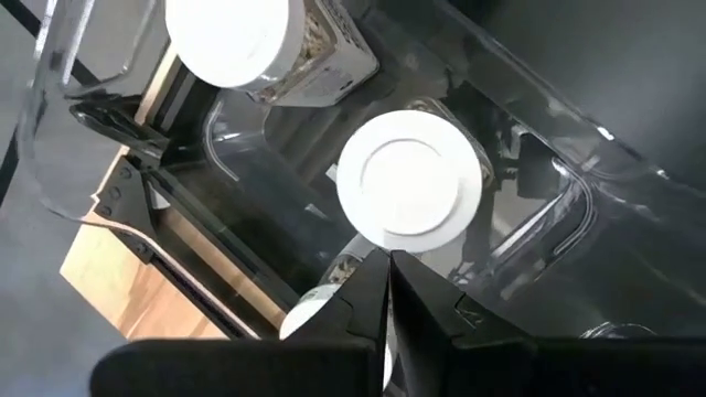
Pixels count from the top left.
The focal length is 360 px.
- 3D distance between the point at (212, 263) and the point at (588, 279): 25.9 cm
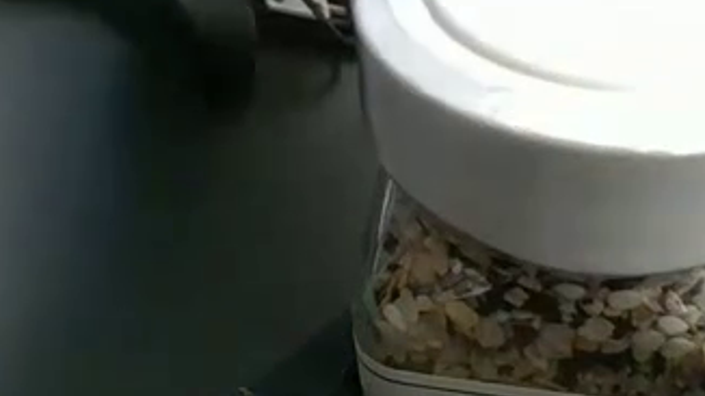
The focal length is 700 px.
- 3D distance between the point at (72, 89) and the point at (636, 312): 43.3 cm
